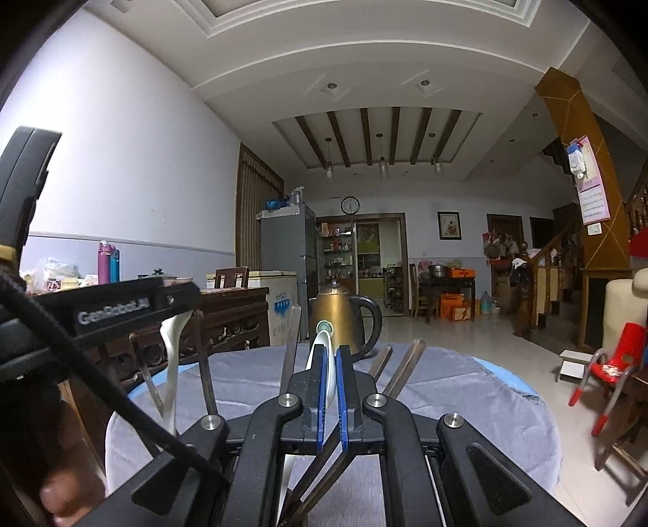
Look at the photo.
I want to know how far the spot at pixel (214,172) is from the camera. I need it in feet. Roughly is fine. 7 feet.
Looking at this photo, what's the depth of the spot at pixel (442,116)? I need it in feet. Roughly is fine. 8 feet.
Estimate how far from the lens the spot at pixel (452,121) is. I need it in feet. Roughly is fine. 8 feet.
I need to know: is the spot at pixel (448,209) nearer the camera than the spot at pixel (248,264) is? Nope.
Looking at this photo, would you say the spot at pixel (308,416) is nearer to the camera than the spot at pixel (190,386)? Yep.
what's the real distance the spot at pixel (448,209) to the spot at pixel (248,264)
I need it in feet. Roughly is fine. 13 feet.
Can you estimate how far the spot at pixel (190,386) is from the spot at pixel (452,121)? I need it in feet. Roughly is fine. 12 feet.
